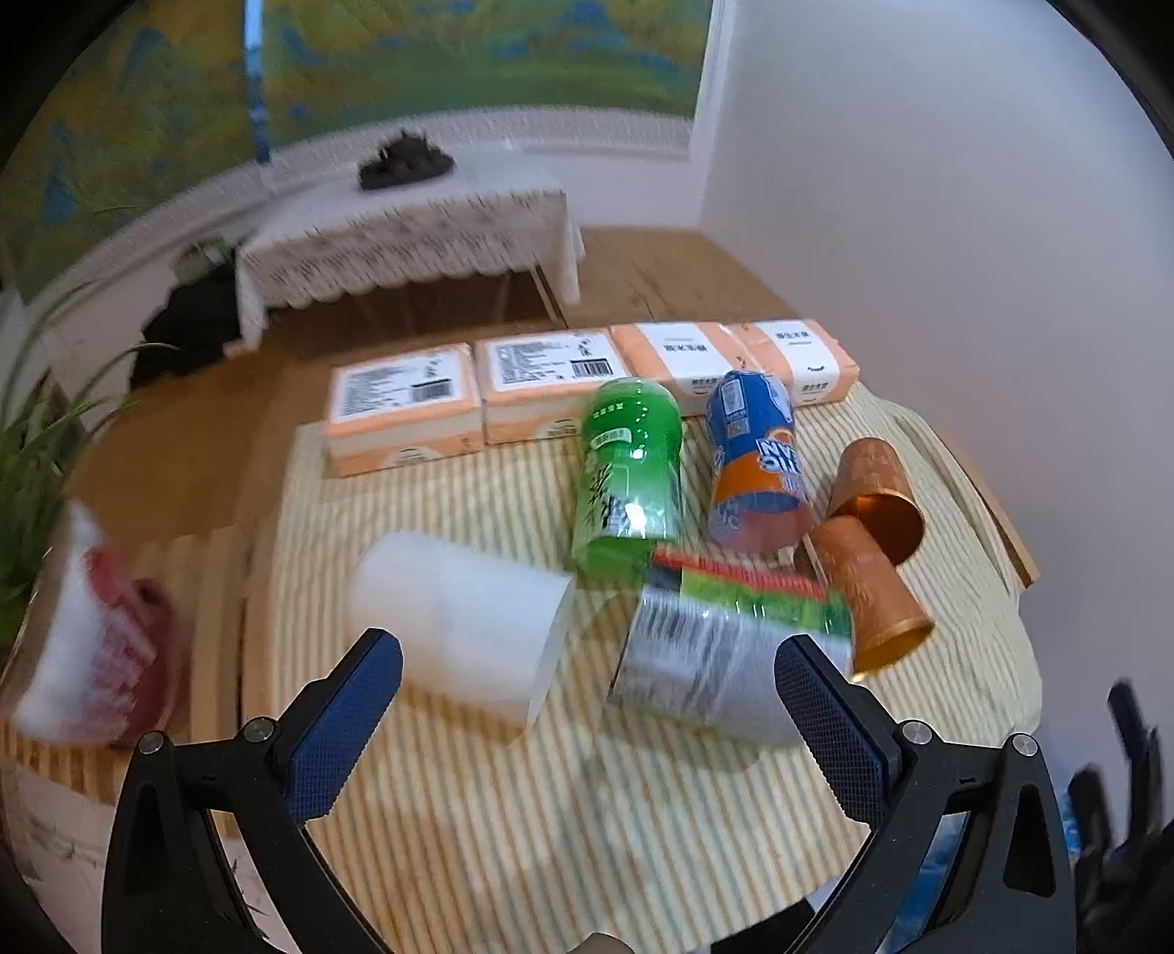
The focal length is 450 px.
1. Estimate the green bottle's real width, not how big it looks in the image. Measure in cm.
5.5 cm
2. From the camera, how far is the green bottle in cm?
23.6 cm
